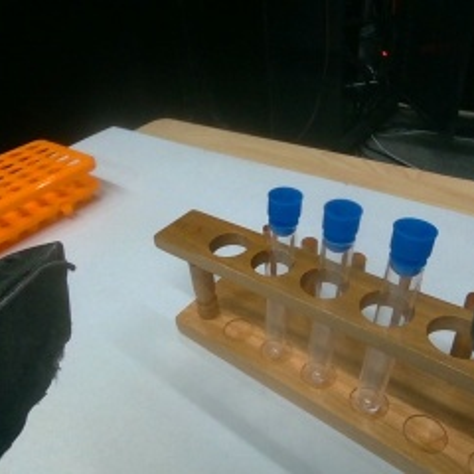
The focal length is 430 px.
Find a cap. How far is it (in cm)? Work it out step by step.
Position in the image: (342, 212)
Endpoints: (339, 250), (344, 199)
Apparent span = √((344 - 339)² + (250 - 199)²) = 51 px
Real span ≈ 2.2 cm
Depth = focal length · real span / apparent span = 430 · 2.2 / 51 = 18.5 cm
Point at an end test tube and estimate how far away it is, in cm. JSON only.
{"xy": [413, 232], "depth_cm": 16.3}
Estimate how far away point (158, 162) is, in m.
0.54
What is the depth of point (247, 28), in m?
1.54
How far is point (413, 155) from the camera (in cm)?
181.1
